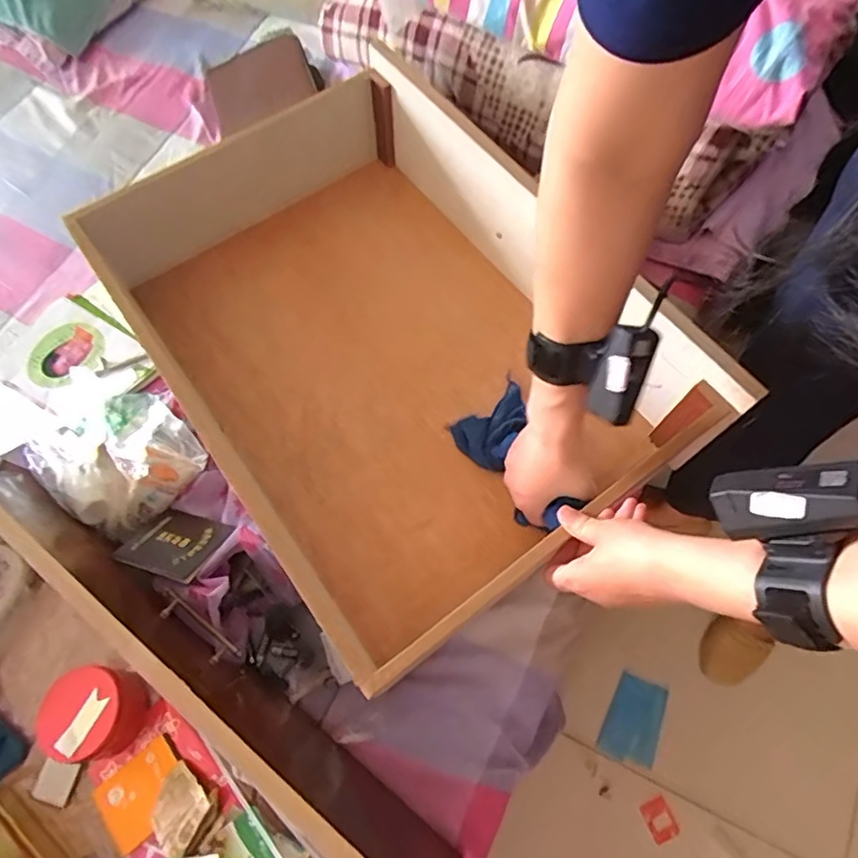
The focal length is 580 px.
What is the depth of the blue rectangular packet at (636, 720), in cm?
95.6
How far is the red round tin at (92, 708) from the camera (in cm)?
51.0
